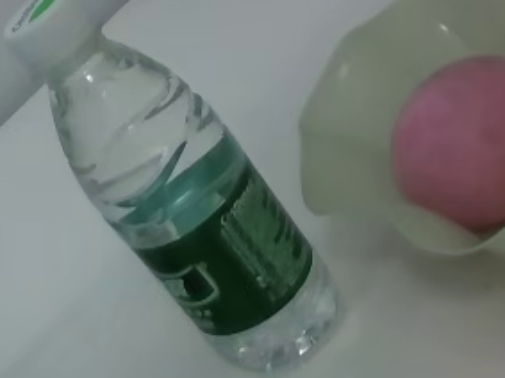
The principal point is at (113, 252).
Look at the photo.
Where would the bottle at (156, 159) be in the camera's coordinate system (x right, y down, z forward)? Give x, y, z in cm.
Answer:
1.6, -3.4, 39.8
